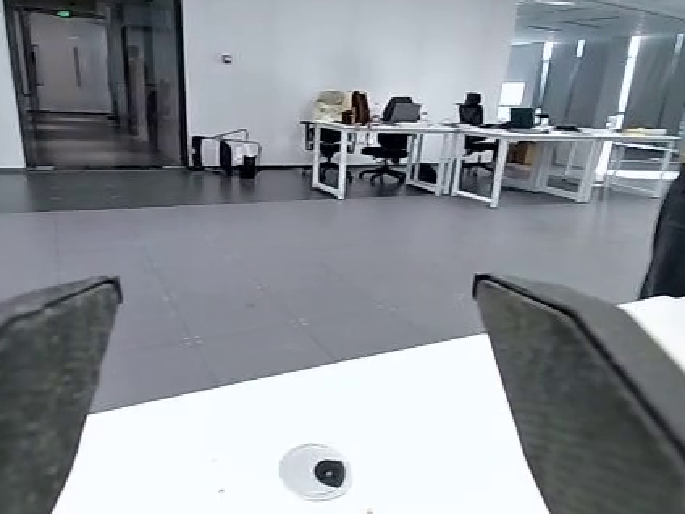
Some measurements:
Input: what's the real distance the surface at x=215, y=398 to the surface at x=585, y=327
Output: roughly 46.8 cm
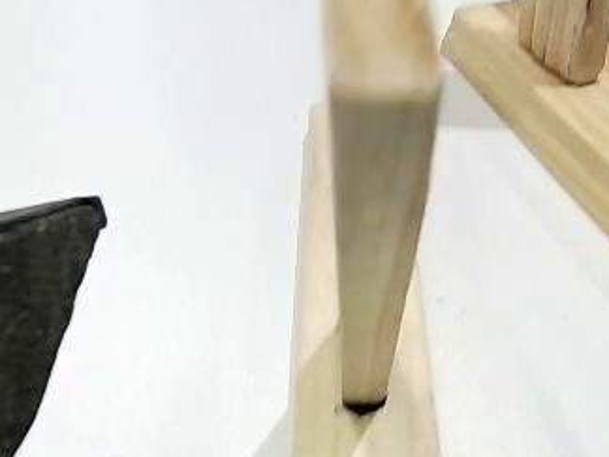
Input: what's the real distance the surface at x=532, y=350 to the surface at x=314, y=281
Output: roughly 7.5 cm
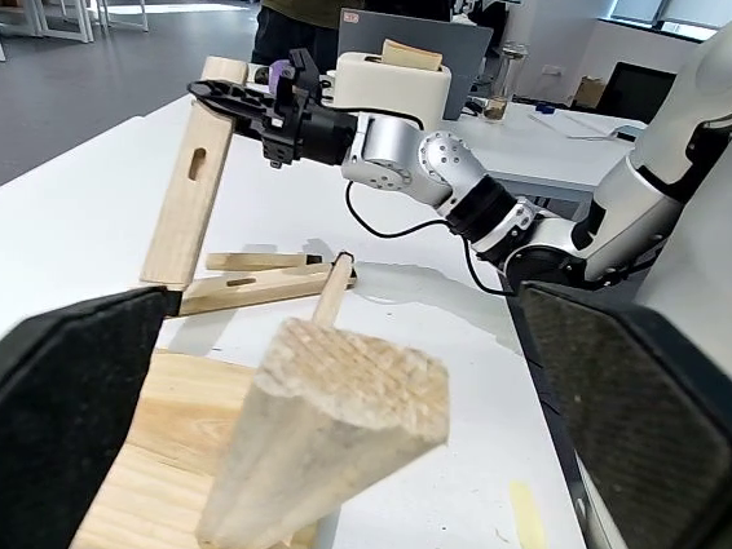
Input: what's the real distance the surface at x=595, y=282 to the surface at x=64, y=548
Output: roughly 44.1 cm
